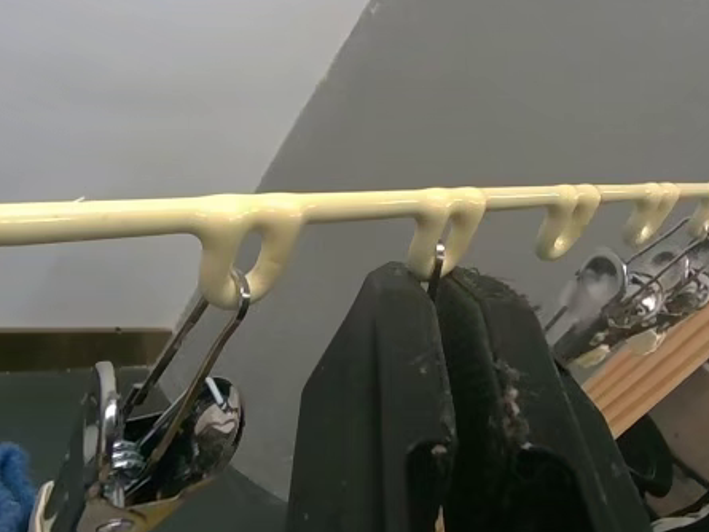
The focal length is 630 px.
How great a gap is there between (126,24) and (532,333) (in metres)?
0.617

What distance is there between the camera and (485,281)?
0.304 feet

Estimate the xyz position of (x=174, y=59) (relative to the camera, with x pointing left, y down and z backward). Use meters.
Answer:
(0.190, -0.216, -0.659)

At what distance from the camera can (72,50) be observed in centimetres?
58.5

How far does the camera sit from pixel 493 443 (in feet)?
0.218

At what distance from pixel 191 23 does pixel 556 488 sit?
2.169ft

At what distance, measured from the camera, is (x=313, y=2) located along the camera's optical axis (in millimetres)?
714

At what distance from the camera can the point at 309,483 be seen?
65mm

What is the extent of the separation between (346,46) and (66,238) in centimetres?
68.0

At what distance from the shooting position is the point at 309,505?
63 millimetres

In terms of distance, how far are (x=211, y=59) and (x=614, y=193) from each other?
0.634 metres

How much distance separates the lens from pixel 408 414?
66 mm

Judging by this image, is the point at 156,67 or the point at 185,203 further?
the point at 156,67

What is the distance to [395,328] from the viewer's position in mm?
76

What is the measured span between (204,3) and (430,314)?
0.632m

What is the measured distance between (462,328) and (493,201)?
3.3 cm

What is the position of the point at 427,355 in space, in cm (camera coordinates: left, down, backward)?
(-0.8, 1.0, -7.2)

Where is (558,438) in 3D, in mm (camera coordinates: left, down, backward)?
(-21, 18, -65)

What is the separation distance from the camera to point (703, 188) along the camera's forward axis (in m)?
0.149
